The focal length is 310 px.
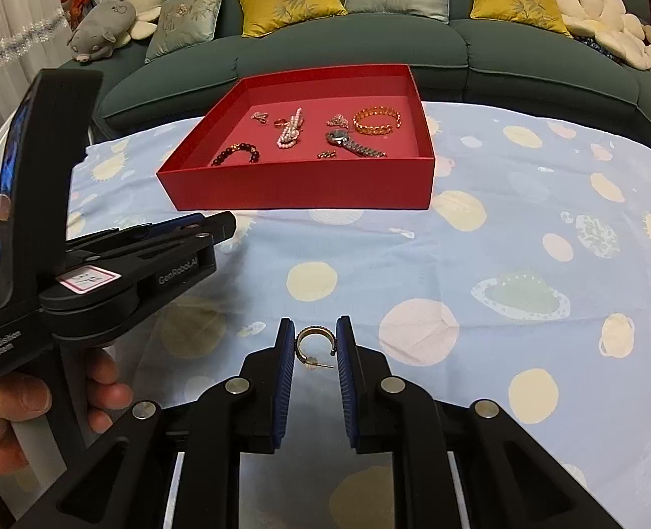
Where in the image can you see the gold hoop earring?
(315, 341)

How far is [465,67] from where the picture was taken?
671 mm

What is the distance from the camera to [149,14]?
3.304 feet

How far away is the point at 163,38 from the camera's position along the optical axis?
39.05 inches

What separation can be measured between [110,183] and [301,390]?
0.394 metres

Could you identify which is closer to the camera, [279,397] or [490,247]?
[279,397]

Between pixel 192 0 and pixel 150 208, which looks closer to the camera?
pixel 150 208

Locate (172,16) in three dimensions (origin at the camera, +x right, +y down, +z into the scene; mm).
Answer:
(-701, -1134, 946)

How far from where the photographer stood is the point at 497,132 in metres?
0.292

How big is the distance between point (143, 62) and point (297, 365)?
1.610m

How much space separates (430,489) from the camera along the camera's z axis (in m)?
0.044

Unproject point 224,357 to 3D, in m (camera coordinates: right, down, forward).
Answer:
(-0.062, 0.059, 0.181)

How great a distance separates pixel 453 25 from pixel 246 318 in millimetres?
1115

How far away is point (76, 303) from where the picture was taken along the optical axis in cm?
7.1

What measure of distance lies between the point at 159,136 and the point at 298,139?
0.251 meters

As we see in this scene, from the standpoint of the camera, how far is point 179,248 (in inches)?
4.37

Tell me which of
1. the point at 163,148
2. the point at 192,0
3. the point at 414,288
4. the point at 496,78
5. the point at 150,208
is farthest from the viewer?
the point at 192,0

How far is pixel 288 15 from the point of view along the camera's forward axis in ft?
2.903
